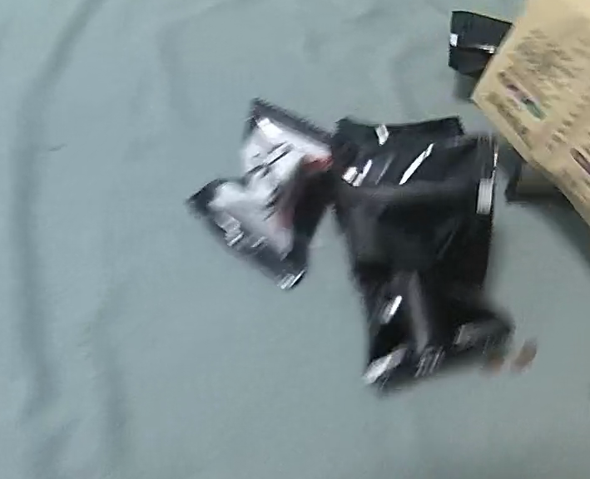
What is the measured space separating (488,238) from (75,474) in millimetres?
180

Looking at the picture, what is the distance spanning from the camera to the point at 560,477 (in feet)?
0.536

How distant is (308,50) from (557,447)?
229mm

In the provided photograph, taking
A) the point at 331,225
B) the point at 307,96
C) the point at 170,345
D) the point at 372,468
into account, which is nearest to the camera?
the point at 372,468

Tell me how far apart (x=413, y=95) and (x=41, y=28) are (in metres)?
0.251

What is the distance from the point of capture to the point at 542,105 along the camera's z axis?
171 millimetres

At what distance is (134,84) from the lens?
0.877 ft

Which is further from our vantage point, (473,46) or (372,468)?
(473,46)

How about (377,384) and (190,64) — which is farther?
(190,64)

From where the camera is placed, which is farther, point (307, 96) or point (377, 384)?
point (307, 96)

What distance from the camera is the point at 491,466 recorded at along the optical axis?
0.167 metres

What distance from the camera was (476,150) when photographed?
0.588ft

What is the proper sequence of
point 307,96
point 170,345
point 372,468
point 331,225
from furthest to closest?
point 307,96 > point 331,225 > point 170,345 > point 372,468

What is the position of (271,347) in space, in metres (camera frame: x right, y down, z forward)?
(-0.009, 0.041, 0.193)

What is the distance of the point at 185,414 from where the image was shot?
0.599 ft

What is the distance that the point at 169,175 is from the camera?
0.235m

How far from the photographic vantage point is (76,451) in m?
0.177

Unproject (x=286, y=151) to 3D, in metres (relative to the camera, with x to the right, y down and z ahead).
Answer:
(-0.003, -0.035, 0.204)

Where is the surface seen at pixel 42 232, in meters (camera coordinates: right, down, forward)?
(-0.120, -0.010, 0.226)

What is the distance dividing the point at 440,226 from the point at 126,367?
0.428ft

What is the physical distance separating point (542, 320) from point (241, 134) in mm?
158

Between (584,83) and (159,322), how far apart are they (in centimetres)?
18.3

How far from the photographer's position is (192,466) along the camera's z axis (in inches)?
6.82
